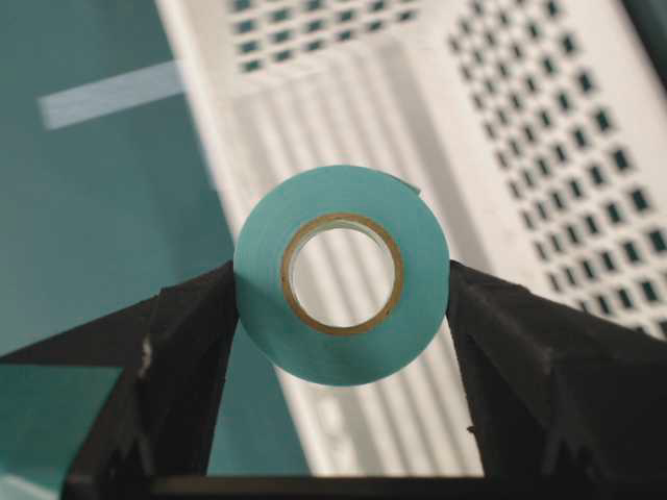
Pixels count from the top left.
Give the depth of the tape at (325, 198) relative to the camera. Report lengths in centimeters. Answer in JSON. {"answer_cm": 14.9}
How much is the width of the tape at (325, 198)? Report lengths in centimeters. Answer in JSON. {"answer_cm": 4.7}
